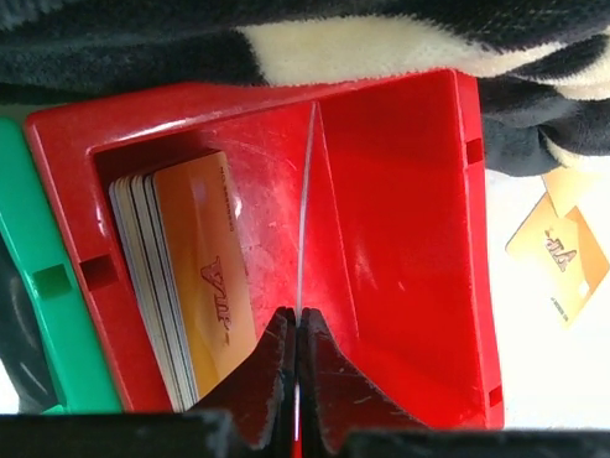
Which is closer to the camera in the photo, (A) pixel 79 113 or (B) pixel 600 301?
(A) pixel 79 113

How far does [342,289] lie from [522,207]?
0.118 meters

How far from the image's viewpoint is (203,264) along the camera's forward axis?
0.628ft

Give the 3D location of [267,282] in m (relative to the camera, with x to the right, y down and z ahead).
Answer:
(-0.016, 0.023, 0.227)

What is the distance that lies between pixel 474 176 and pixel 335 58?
84 mm

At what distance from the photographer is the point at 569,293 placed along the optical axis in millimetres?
324

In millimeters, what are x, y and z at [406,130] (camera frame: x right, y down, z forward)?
(35, -33, 185)

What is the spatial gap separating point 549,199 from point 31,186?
0.269 meters

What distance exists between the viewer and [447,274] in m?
0.190

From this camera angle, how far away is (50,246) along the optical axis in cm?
12.2

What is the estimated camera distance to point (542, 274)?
1.014ft

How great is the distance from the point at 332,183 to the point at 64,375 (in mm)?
136

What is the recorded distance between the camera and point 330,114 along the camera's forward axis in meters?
0.217

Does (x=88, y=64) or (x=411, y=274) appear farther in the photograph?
(x=411, y=274)

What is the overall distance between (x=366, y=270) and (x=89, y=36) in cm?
16.3

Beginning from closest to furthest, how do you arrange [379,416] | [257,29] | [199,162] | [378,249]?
[379,416]
[257,29]
[199,162]
[378,249]

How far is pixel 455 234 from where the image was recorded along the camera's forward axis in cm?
18.1

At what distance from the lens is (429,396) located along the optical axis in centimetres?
21.1

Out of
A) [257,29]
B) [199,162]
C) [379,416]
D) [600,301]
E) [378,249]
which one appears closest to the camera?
[379,416]

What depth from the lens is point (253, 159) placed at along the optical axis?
214mm

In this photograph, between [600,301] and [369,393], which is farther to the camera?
[600,301]

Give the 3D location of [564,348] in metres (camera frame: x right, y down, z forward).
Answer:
(0.163, 0.075, 0.332)

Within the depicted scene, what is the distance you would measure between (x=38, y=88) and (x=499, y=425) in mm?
188
